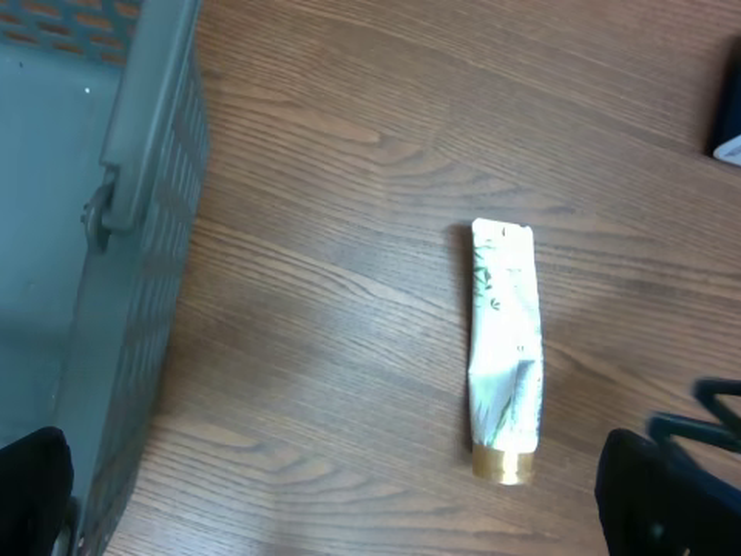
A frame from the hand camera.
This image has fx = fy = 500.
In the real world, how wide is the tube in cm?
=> roughly 5.5 cm
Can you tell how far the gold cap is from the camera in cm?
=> roughly 39.1 cm
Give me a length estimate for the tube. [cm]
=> roughly 21.1 cm
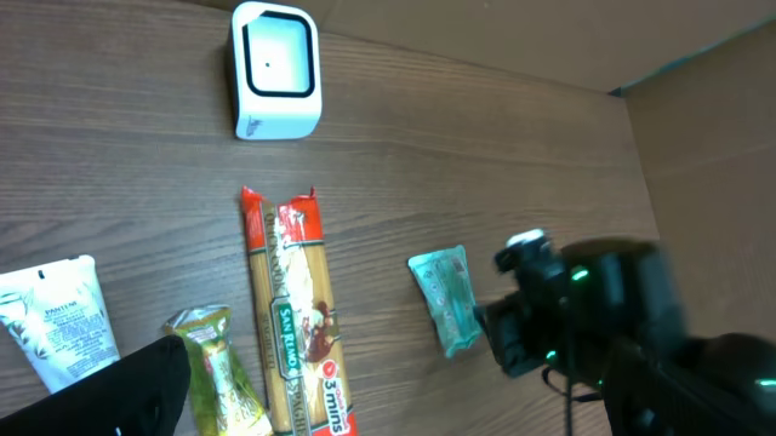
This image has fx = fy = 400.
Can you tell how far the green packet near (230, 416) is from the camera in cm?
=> roughly 33.4 cm
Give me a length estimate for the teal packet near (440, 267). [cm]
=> roughly 13.6 cm
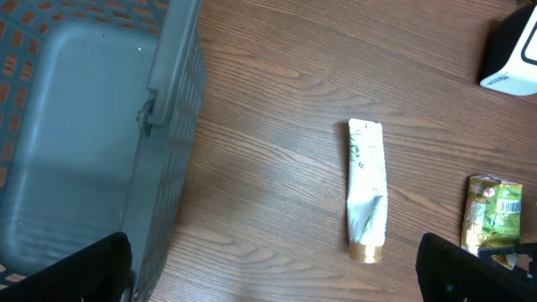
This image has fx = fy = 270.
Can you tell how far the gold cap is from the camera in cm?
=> roughly 39.1 cm
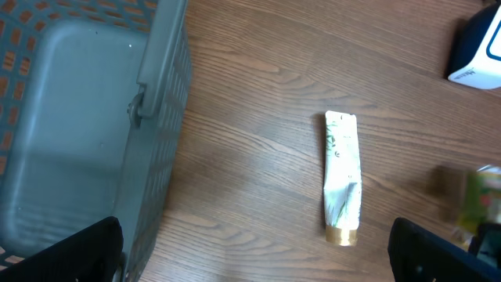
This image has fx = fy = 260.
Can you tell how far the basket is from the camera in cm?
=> roughly 40.5 cm
